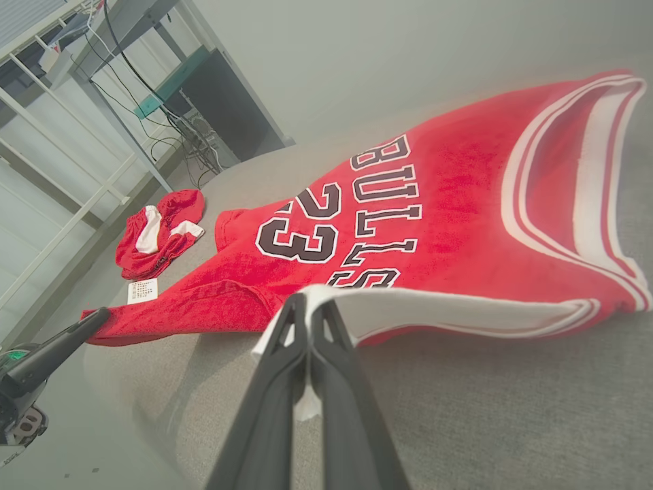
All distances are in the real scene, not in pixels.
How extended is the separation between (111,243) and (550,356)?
75.57 inches

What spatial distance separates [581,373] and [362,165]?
21.4cm

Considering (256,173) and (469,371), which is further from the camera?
(256,173)

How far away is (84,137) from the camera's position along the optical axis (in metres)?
1.559

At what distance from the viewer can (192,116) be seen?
1.232 metres

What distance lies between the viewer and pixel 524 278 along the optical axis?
197mm

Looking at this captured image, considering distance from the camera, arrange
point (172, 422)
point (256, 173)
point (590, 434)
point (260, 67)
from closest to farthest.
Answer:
1. point (590, 434)
2. point (172, 422)
3. point (256, 173)
4. point (260, 67)

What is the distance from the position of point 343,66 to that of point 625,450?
2.391ft

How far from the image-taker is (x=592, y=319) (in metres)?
0.184

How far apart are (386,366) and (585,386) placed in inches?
4.18

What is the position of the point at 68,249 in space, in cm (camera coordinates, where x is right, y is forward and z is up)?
(-128.6, 157.4, -2.3)

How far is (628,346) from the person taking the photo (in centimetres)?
17.6

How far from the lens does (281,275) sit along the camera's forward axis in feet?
0.980

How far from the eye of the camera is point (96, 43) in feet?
2.915

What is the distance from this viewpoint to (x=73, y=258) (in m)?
1.591

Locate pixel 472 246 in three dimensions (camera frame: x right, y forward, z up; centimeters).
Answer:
(9.5, 22.8, -0.1)

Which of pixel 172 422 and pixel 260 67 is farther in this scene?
pixel 260 67

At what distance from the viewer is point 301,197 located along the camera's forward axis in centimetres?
33.2

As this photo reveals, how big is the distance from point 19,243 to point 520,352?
196.0cm

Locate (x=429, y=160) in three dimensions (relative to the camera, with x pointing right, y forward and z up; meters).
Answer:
(0.081, 0.273, 0.067)

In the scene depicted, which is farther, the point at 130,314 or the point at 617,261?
the point at 130,314

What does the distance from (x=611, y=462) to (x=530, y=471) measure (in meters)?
0.034

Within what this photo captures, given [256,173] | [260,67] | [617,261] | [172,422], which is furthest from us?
[260,67]
